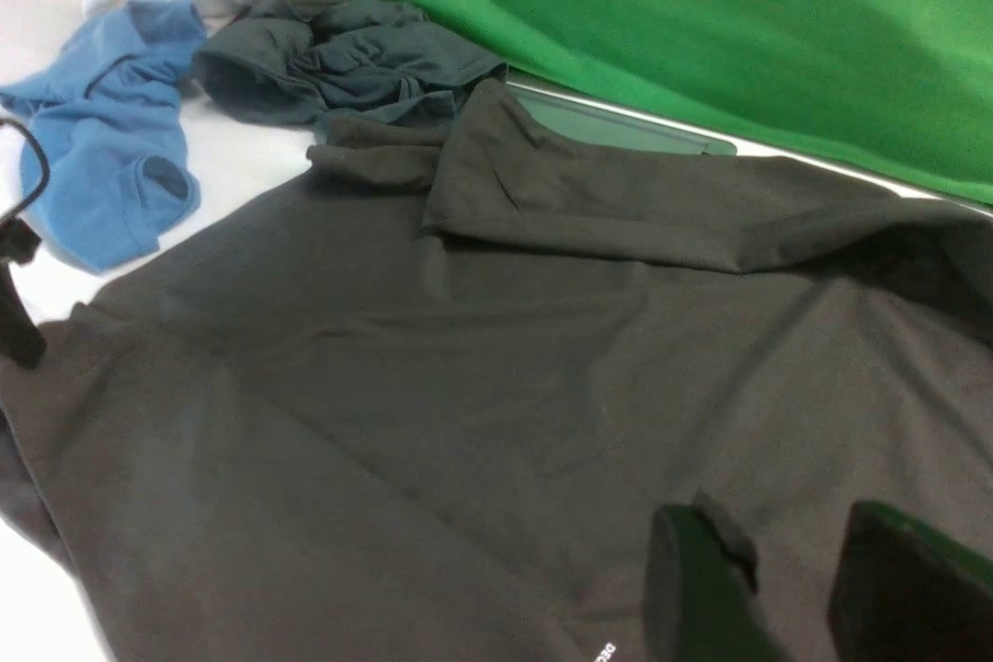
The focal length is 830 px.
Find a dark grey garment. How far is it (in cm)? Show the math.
Position in the image: (304, 62)
Edges: (194, 60), (506, 64)
Span in pixels = √((506 − 194)² + (64 − 60)²) = 312 px
Real span ≈ 26.0 cm
Distance from the camera = focal length × real span / span in pixels = 830 × 26.0 / 312 = 69.2 cm
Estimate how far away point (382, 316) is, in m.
0.545
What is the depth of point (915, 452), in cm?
44.7
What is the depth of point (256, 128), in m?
0.720
